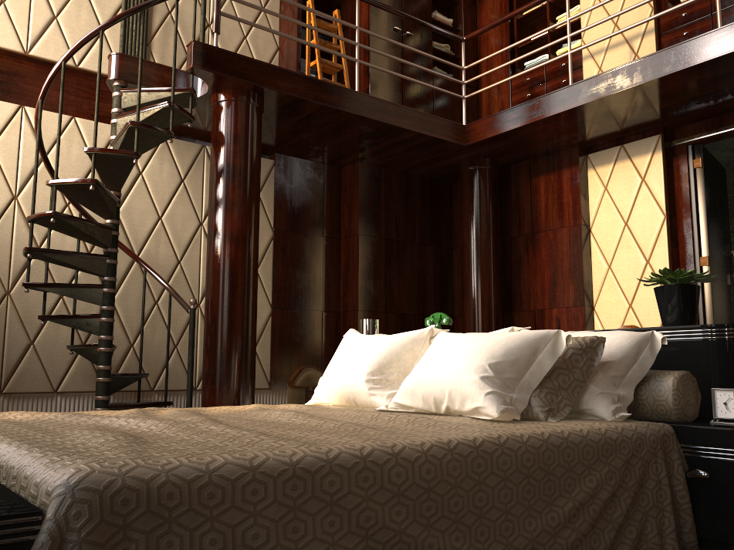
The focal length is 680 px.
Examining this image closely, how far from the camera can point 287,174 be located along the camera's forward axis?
213 inches

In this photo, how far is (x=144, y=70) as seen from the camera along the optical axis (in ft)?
13.5

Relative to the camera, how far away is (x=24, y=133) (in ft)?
14.0

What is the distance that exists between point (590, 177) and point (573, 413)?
3.46m

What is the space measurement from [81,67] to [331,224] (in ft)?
7.05

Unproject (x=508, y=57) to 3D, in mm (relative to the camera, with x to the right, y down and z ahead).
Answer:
(1238, -1907, 5977)

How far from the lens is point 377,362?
2.31 metres

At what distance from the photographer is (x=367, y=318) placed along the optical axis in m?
5.43

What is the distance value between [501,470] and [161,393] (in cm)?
362

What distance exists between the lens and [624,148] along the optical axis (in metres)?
4.95

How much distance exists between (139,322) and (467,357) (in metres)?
3.18

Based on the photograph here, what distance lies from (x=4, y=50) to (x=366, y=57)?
2.60 meters

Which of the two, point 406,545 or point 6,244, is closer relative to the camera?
point 406,545

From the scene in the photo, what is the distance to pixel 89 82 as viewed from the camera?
4.63 m

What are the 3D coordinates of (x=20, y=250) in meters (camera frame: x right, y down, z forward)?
(-2.10, -0.15, 4.17)

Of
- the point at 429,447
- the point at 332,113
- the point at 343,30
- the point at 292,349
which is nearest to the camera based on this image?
the point at 429,447

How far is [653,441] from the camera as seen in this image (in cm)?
180

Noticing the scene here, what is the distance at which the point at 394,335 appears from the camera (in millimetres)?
2360

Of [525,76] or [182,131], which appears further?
[525,76]

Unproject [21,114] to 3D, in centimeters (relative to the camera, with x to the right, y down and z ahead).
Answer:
(-214, -100, 426)

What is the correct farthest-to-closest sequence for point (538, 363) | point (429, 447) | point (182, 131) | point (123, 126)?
point (182, 131) > point (123, 126) > point (538, 363) > point (429, 447)

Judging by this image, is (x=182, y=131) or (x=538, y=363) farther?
(x=182, y=131)

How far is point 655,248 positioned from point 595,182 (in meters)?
0.71
